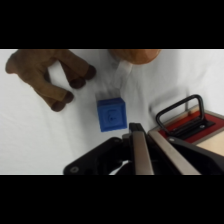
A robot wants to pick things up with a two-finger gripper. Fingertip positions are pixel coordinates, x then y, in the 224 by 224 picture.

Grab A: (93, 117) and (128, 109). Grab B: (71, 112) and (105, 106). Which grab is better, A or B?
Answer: A

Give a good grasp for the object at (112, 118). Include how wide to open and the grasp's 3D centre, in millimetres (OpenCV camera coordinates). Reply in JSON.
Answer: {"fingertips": [[93, 115], [128, 110]], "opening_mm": 79, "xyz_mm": [-2, 0, 272]}

